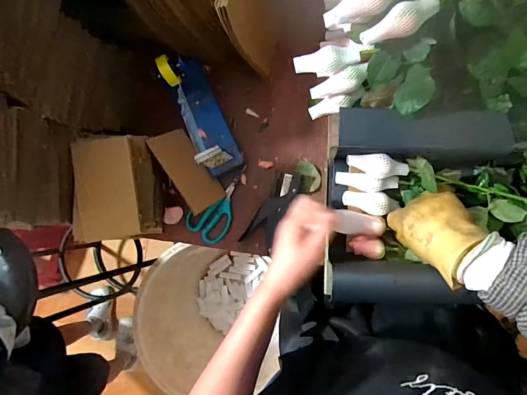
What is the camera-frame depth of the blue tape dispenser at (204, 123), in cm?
54.4
